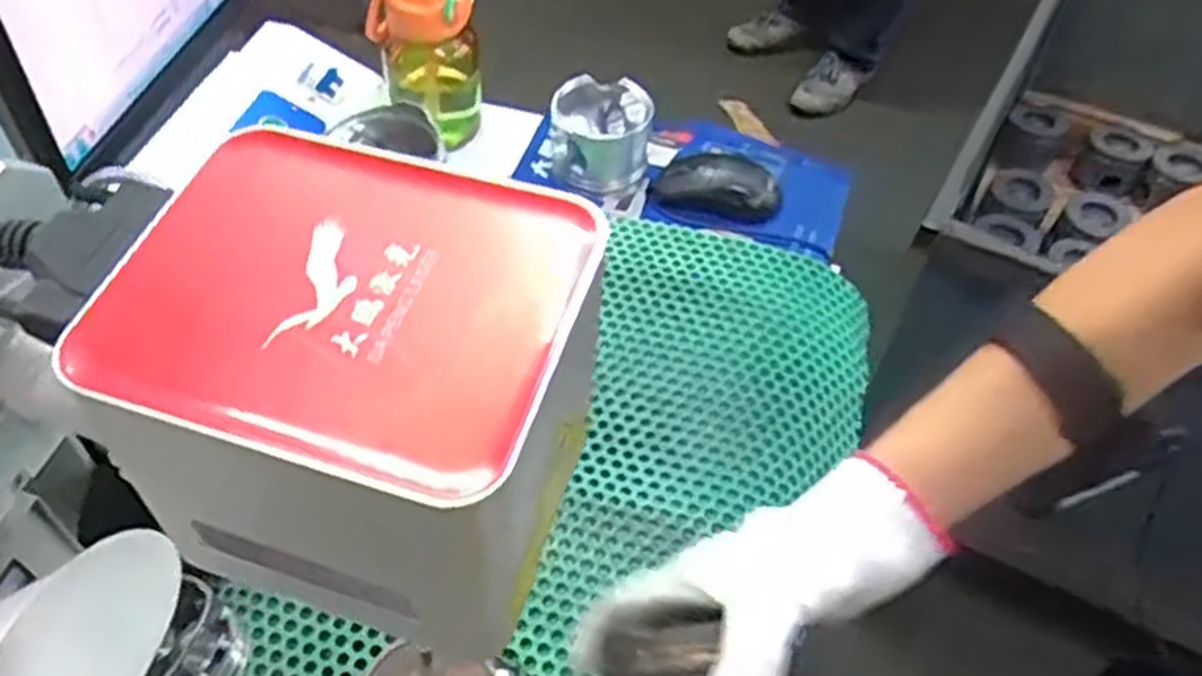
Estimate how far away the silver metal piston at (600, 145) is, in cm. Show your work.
Edge pixels: (591, 75), (592, 197)
True size ≈ 11.0 cm
Size in the image = √((592 − 591)² + (197 − 75)²) = 122 px
Focal length ≈ 940 px
Distance = focal length × true size ÷ size in the image = 940 × 11.0 ÷ 122 = 84.8 cm
